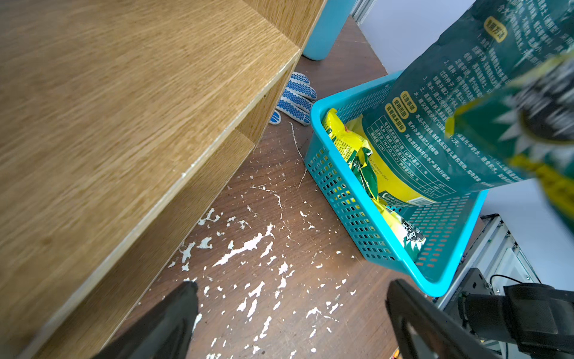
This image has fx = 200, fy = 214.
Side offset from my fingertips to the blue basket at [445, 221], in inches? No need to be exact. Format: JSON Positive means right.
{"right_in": 10}
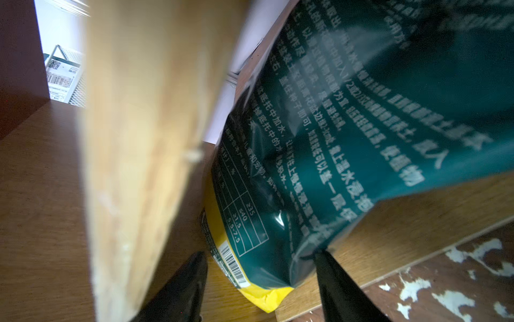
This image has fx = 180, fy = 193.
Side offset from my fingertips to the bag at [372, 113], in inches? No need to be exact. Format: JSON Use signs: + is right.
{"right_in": 2}
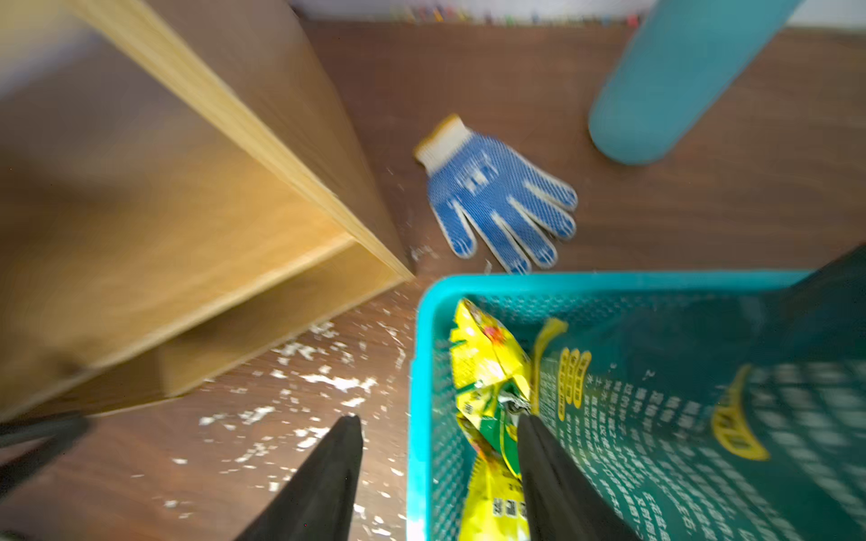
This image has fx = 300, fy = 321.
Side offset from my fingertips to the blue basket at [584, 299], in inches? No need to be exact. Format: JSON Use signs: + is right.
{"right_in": 5}
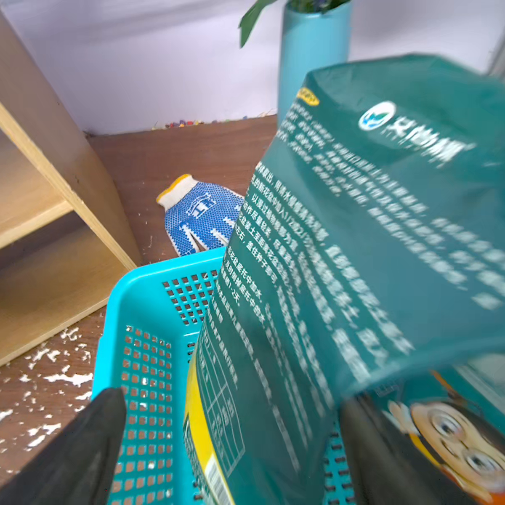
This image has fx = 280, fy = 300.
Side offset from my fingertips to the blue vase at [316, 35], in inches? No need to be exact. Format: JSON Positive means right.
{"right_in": 4}
